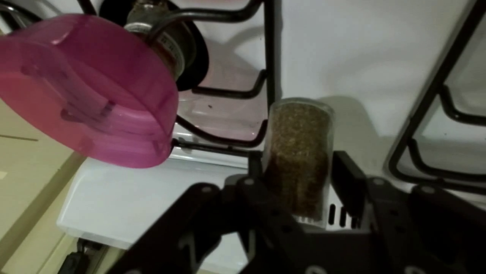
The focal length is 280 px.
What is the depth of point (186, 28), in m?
0.232
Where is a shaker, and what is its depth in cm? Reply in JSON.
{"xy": [298, 152], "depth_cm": 14.1}
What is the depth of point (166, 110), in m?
0.172
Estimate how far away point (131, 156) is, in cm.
23.0
